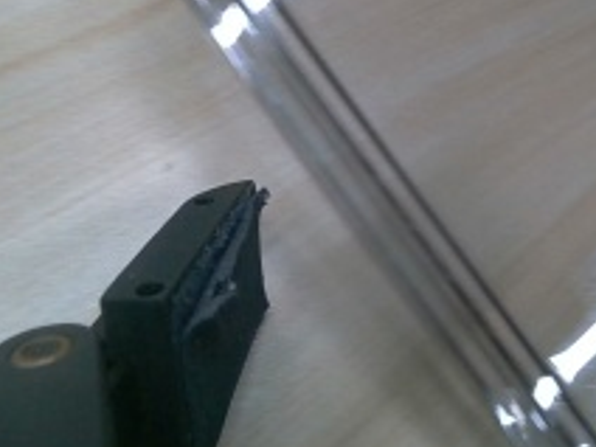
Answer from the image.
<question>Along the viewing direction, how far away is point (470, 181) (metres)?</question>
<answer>0.132 metres</answer>
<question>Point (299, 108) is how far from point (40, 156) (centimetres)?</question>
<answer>4.9 centimetres</answer>
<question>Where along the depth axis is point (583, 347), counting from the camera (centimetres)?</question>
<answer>12.4 centimetres</answer>
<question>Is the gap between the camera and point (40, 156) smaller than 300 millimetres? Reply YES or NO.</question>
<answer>YES</answer>
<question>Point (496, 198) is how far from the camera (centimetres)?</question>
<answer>13.2 centimetres</answer>
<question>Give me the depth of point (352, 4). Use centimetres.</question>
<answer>14.1 centimetres</answer>
